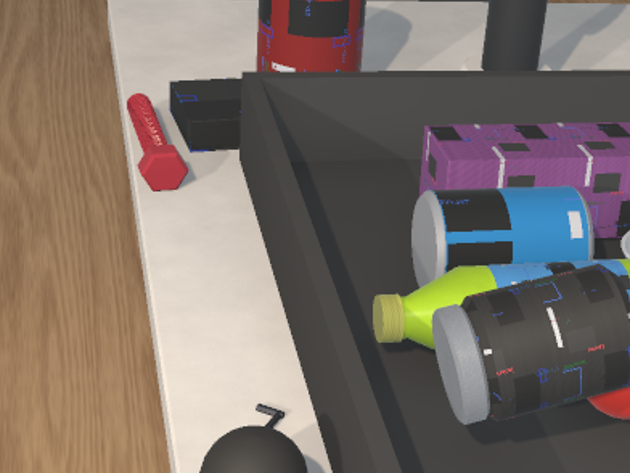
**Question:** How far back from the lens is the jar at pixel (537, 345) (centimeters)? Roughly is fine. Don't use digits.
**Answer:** seventy-three centimetres

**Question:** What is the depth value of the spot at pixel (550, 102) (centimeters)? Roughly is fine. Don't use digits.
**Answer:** one hundred twelve centimetres

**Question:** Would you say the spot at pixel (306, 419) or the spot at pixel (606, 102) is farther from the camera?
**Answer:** the spot at pixel (606, 102)

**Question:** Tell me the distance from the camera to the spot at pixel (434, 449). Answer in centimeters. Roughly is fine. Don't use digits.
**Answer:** eighty centimetres

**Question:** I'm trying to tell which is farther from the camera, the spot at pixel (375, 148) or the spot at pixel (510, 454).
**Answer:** the spot at pixel (375, 148)

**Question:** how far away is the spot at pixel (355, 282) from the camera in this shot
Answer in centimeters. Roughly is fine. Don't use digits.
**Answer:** ninety-five centimetres

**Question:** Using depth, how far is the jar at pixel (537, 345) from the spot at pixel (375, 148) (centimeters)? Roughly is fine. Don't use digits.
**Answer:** forty-one centimetres

